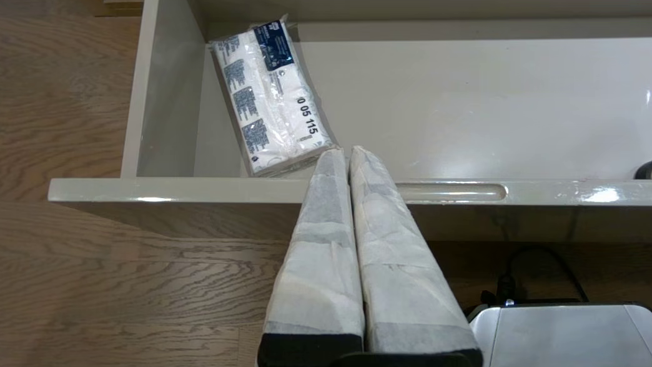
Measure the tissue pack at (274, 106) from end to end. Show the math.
Actual size ≈ 19.5 cm
Endpoints: (248, 30), (296, 169)
Apparent size = √((296 − 248)² + (169 − 30)²) = 147 px
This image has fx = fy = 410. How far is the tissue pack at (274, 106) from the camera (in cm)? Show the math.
Distance = focal length × actual size / apparent size = 410 × 19.5 / 147 = 54.4 cm
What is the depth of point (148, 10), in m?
0.411
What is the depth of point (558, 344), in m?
0.587
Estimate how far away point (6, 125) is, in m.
1.011
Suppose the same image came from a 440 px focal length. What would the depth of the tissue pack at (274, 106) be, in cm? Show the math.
Distance = focal length × actual size / apparent size = 440 × 19.5 / 147 = 58.4 cm
